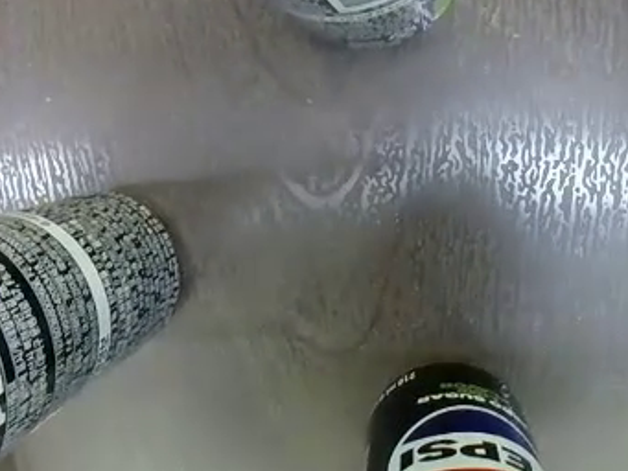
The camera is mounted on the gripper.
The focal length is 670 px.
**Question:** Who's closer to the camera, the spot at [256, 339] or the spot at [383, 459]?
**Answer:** The nearer to the camera, of the spot at [256, 339] and the spot at [383, 459], is the spot at [383, 459].

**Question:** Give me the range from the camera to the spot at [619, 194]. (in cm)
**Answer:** Along the camera's viewing axis, the spot at [619, 194] is 19.1 cm out.

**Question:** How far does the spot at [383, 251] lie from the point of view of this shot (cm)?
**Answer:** In camera coordinates, the spot at [383, 251] has a depth of 20.6 cm.

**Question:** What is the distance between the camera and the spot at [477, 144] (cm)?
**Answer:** The spot at [477, 144] has a depth from the camera of 19.6 cm.

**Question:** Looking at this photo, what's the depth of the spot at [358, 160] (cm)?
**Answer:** From the viewpoint of this photo, the spot at [358, 160] is 20.3 cm away.

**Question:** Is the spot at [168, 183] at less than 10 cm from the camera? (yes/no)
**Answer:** No

